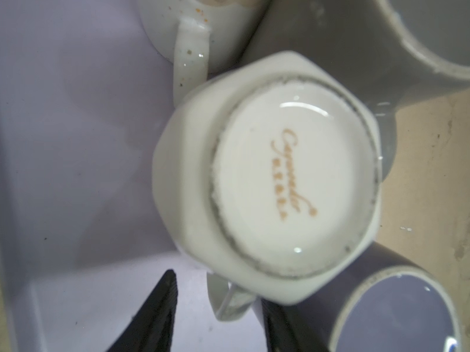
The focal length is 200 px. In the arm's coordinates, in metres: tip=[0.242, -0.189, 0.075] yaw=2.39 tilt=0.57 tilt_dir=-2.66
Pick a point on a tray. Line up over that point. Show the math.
Tray: at (56, 137)
Going straight down, the gripper lands at: (202, 245)
Offset right in the picture ≈ -0.100 m
Offset up in the picture ≈ 0.075 m
Picture right, in the arm's axes = (cos(yaw), sin(yaw)) = (cos(2.39), sin(2.39)) = (-0.731, 0.683)
Picture up, in the arm's axes = (-sin(yaw), cos(yaw)) = (-0.683, -0.731)
Move = offset right × picture right + offset up × picture up = -0.100 × (-0.731, 0.683) + 0.075 × (-0.683, -0.731) = (0.022, -0.123) m
Goal = tip + move = (0.242, -0.189) + (0.022, -0.123) = (0.264, -0.312) m
Distance to move = √(0.022² + (-0.123)²) = 0.125 m
Lined up to begin with (within 0.02 m)? 0.125 ≥ 0.02, so no
